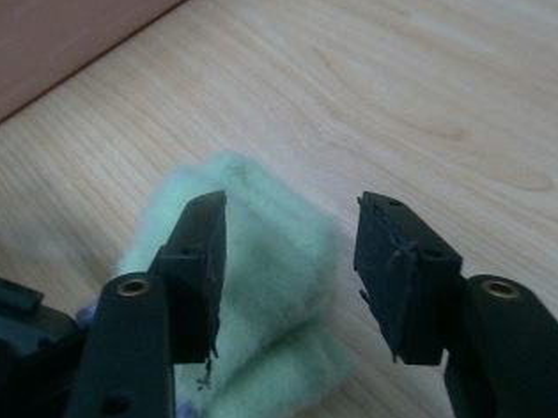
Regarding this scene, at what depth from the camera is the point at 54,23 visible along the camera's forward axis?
20.5 centimetres

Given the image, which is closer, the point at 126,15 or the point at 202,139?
the point at 202,139

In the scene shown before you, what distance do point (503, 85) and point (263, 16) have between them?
14.7 cm

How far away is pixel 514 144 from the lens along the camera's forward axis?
18.7 centimetres

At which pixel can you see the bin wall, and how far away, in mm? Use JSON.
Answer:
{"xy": [13, 55], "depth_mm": 200}

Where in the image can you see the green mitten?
[261, 287]

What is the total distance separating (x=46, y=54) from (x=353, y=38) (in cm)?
18.0

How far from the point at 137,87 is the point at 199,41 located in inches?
1.98

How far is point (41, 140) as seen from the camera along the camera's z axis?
210 mm

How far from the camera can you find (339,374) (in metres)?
0.142

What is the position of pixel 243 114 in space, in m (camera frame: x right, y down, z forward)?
(-0.020, -0.052, 0.208)

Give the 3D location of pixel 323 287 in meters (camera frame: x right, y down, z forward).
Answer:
(0.017, 0.031, 0.153)

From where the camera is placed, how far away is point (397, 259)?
81 millimetres

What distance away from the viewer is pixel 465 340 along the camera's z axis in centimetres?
6.9

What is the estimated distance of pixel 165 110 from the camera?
0.214 meters

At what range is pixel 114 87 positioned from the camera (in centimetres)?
22.6

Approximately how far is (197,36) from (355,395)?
221 millimetres

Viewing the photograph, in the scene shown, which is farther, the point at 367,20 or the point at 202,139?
the point at 367,20

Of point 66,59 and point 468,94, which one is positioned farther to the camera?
point 66,59
